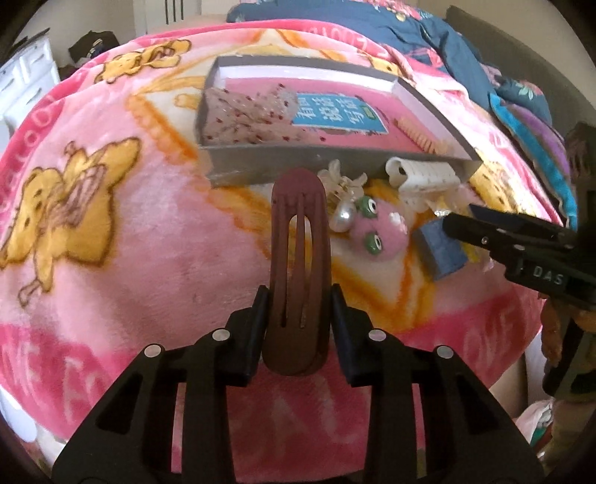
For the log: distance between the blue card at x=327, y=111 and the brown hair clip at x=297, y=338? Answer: 23.8 centimetres
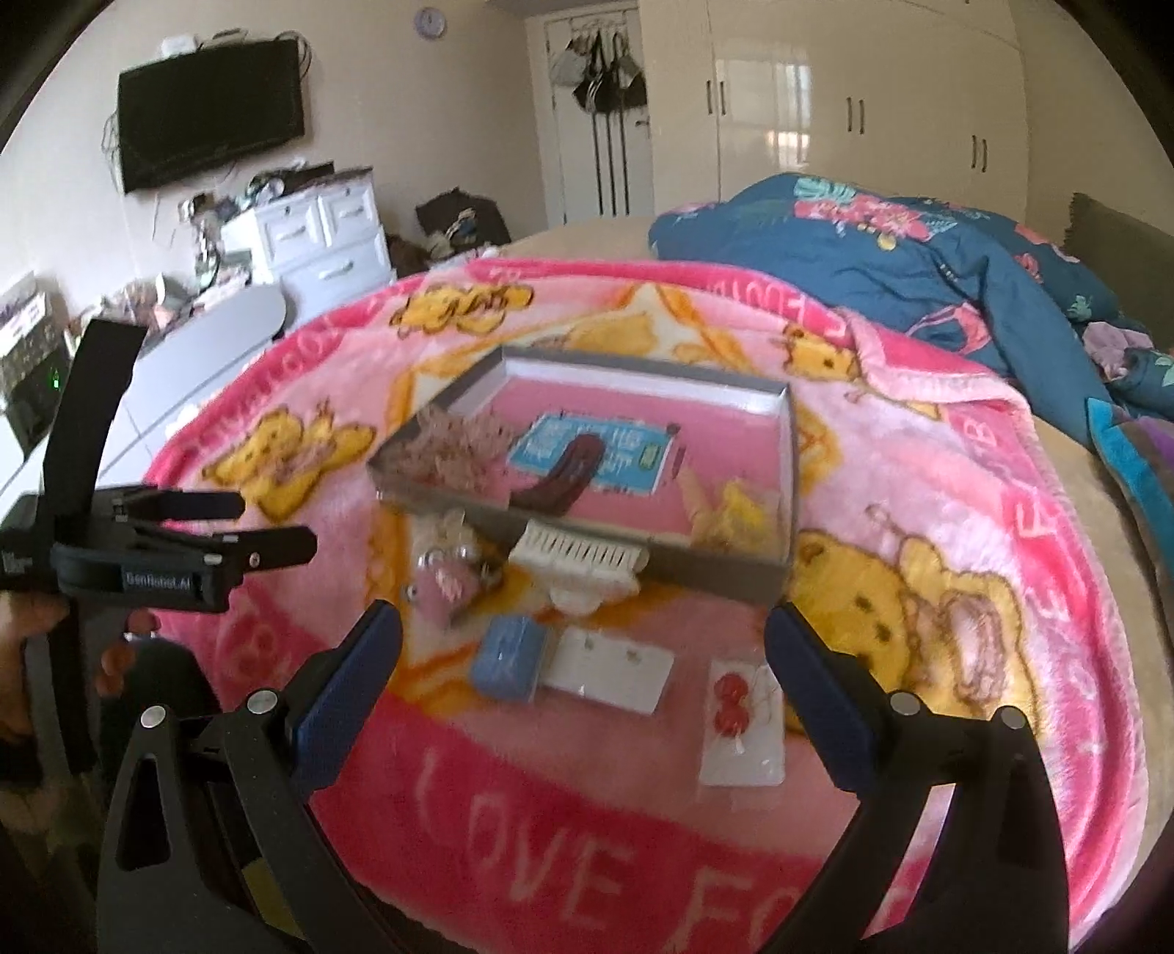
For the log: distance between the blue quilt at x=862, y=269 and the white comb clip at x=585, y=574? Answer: 56.5 centimetres
